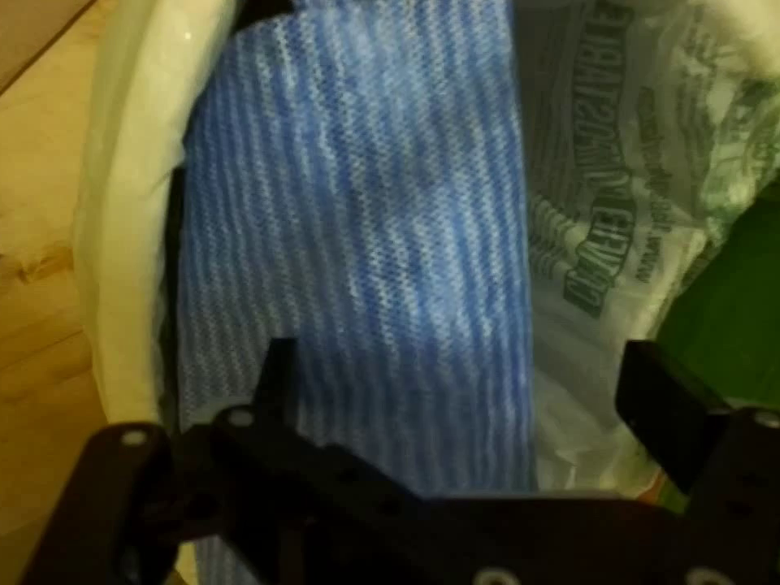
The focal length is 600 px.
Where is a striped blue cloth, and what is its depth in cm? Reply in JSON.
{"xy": [356, 234], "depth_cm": 14.8}
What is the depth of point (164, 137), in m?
0.146
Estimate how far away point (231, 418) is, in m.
0.114
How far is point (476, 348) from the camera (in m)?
0.154
